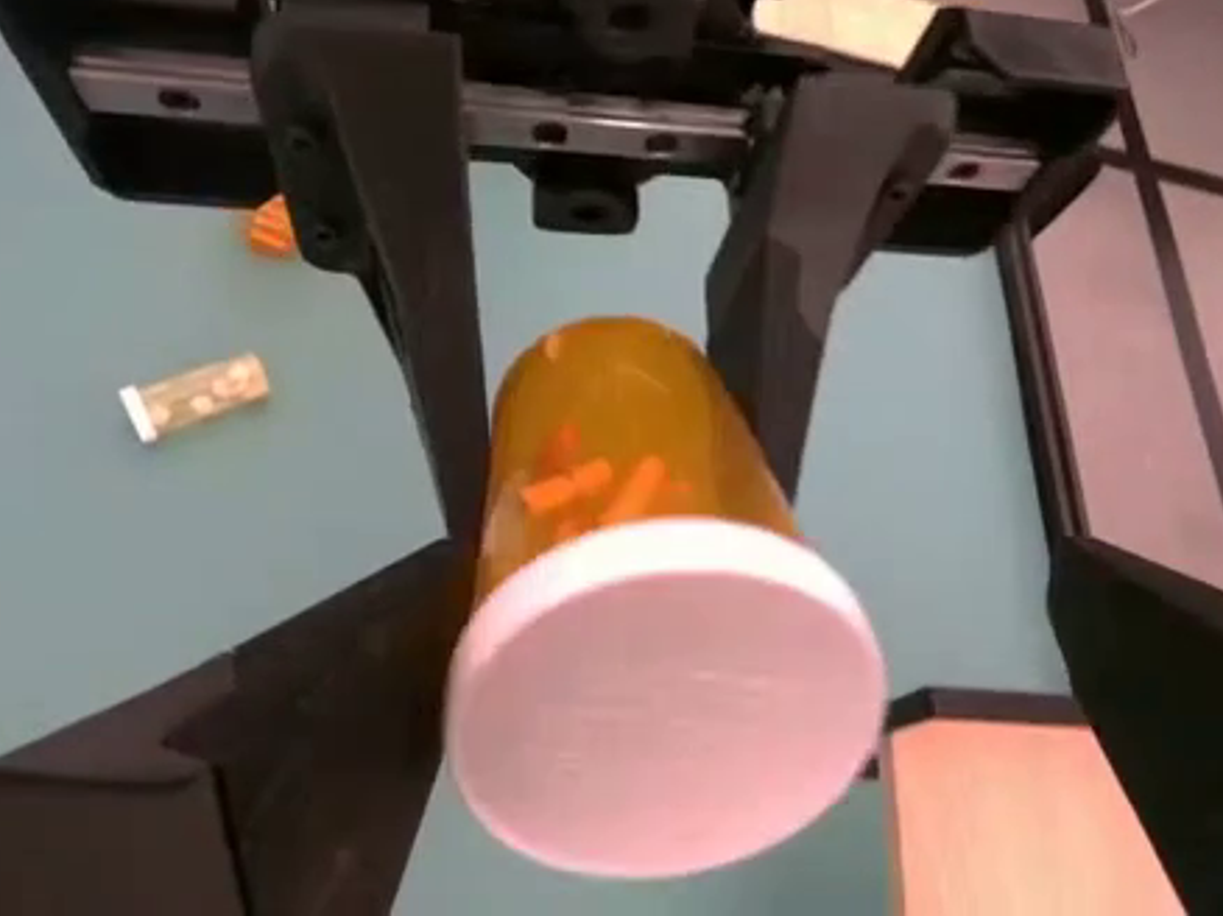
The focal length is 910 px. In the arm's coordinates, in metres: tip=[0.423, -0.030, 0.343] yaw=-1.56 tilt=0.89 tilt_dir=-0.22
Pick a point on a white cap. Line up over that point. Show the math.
White cap: pixel (665, 688)
Going straight down, the gripper lands at: (761, 571)
Offset right in the image ~ -0.016 m
Offset up in the image ~ -0.018 m
Image right, in the arm's axes = (cos(yaw), sin(yaw)) = (cos(-1.56), sin(-1.56)) = (0.011, -1.000)
Image up, in the arm's axes = (-sin(yaw), cos(yaw)) = (1.000, 0.011)
Move = offset right * image right + offset up * image up = -0.016 * (0.011, -1.000) + (-0.018) * (1.000, 0.011) = (-0.018, 0.016) m
Target = tip + move = (0.423, -0.030) + (-0.018, 0.016) = (0.405, -0.014) m
Distance to move = sqrt((-0.018)**2 + 0.016**2) = 0.024 m
Lined up already (within 0.02 m)? 0.024 >= 0.02, so no
